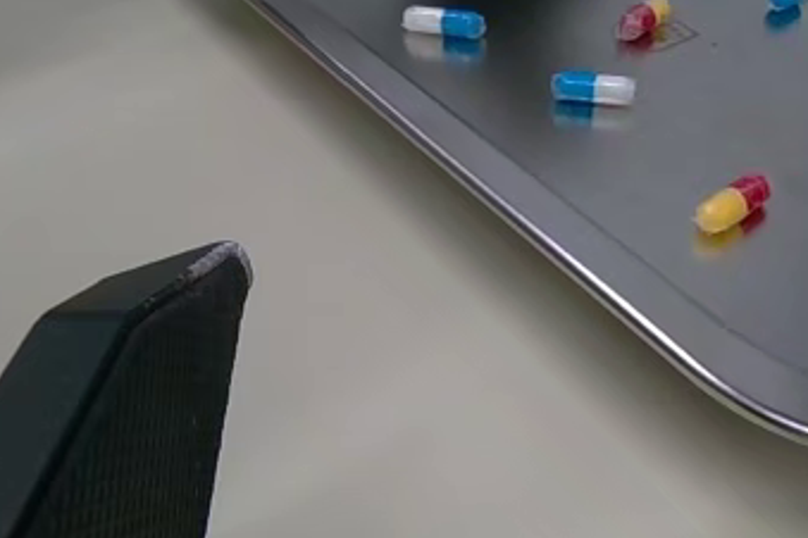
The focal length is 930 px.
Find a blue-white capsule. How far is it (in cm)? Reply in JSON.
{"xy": [570, 84], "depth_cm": 25.1}
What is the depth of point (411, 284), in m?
0.20
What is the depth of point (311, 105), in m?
0.26
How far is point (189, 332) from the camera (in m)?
0.08
